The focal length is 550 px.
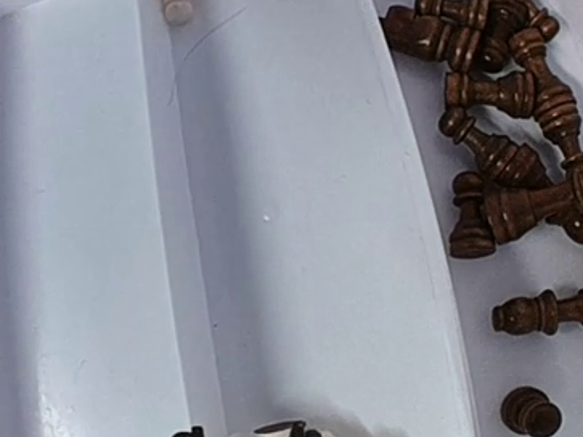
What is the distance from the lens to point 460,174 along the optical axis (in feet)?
0.58

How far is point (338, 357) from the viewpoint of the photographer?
0.18m

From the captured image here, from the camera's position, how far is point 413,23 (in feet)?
0.60

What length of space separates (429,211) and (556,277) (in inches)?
2.09

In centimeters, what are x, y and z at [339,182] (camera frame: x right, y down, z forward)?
(1.7, -1.2, 19.0)

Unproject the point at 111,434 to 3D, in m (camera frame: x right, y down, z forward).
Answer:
(-0.065, 0.081, 0.185)

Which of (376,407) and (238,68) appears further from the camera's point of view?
(238,68)

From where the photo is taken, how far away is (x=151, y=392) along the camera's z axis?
0.19m

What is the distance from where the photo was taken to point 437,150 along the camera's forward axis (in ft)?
0.61

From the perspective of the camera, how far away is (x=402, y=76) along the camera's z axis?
19.4cm

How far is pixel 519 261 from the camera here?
0.571 ft

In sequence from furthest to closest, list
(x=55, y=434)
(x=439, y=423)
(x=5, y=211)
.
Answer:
(x=5, y=211)
(x=55, y=434)
(x=439, y=423)

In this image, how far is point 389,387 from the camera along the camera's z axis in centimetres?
17.3

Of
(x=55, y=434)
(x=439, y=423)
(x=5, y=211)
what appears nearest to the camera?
(x=439, y=423)

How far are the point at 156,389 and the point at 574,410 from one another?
14.5cm

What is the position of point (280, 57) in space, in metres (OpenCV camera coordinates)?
(-0.004, -0.062, 0.203)

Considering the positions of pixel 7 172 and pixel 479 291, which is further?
pixel 7 172

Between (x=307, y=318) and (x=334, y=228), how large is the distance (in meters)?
0.03

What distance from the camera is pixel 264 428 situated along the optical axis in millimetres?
175

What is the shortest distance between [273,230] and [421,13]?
0.313 ft

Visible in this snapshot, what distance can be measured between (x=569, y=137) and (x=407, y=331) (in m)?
0.09

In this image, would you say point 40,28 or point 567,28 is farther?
point 40,28
